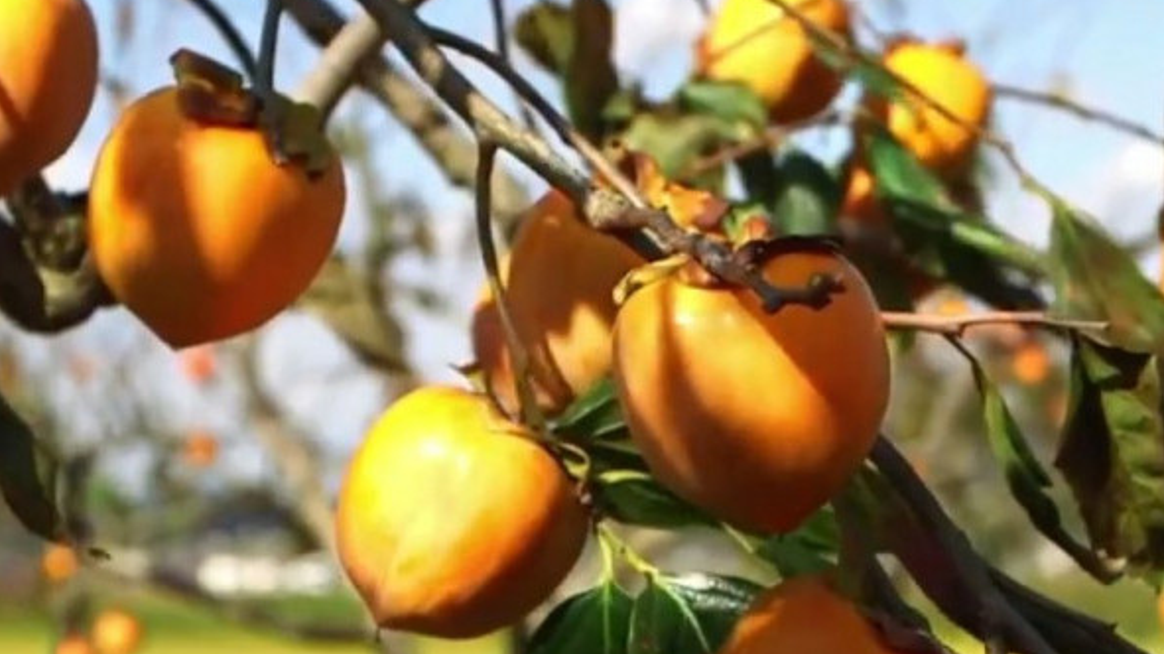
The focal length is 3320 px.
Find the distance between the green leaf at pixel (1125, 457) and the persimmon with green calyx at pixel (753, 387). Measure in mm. 218 mm
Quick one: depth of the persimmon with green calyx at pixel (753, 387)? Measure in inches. 31.7 in
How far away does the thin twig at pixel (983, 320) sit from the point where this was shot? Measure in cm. 90.1 cm
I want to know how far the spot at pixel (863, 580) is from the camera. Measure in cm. 87.9 cm
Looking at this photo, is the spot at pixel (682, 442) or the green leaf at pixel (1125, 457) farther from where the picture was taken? the green leaf at pixel (1125, 457)
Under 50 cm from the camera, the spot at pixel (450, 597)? no
